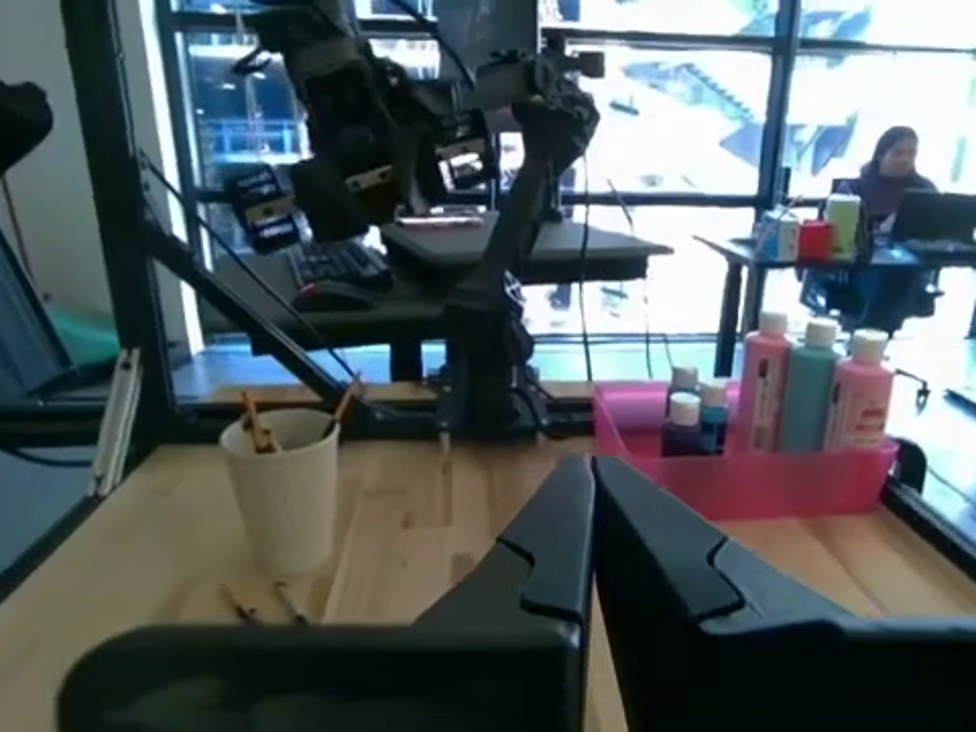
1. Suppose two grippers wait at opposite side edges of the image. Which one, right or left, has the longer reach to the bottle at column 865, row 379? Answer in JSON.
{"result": "left"}
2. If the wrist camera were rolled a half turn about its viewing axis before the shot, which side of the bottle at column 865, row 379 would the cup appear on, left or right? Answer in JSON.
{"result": "right"}
